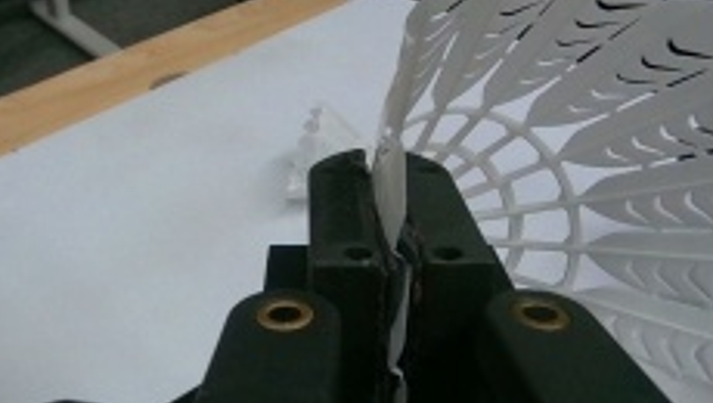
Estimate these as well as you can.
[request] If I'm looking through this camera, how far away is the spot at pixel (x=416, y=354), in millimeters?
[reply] Estimated at 82 millimeters.
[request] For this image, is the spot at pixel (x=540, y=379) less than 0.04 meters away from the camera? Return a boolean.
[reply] False
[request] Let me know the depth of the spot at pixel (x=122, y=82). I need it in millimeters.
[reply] 545 millimeters.
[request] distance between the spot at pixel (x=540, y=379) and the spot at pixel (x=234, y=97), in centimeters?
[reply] About 46.6 centimeters.
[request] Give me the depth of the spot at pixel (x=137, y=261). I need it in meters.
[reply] Roughly 0.368 meters.
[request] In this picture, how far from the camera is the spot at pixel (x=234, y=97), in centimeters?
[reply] Roughly 50.6 centimeters from the viewpoint.
